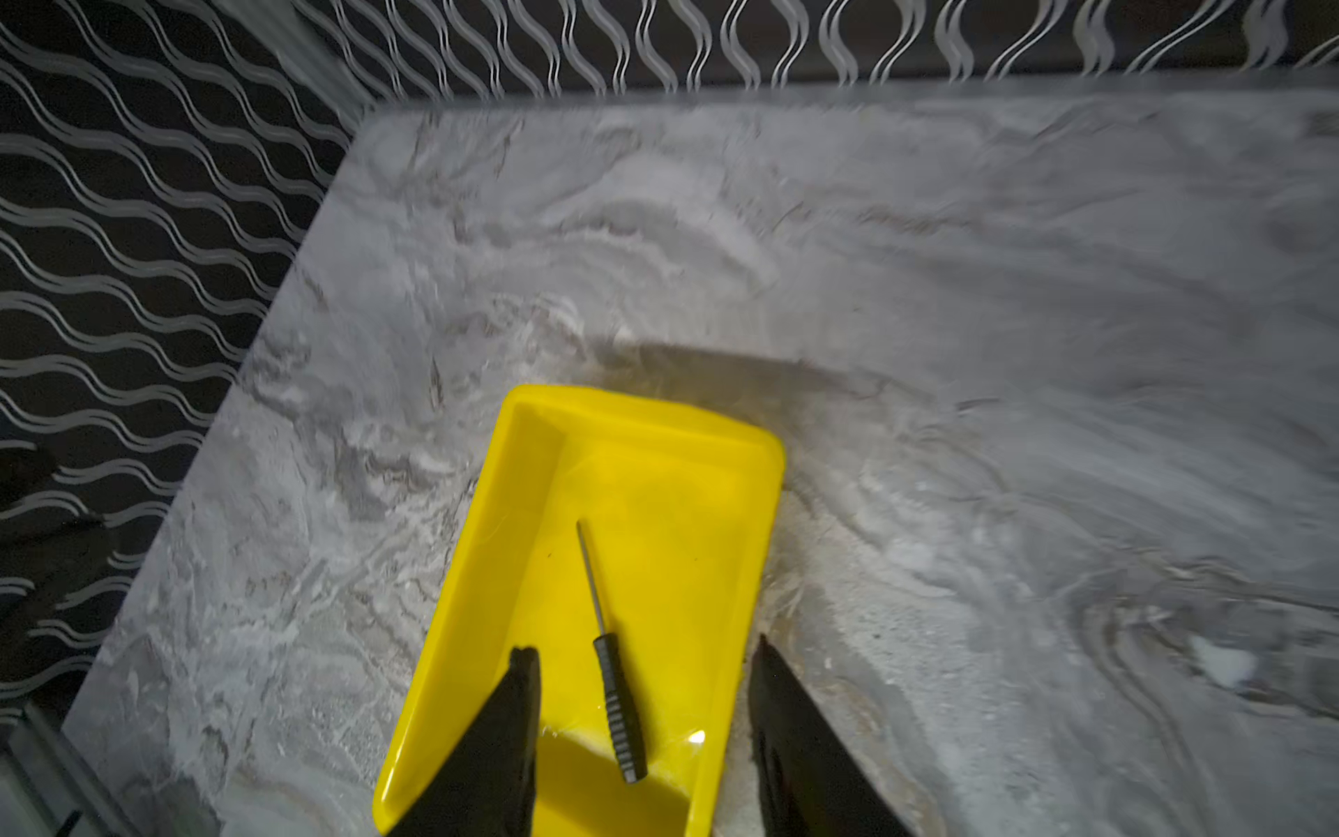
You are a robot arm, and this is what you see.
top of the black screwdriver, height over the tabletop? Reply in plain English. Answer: Measured up from the tabletop, the highest point of the black screwdriver is at 0.017 m.
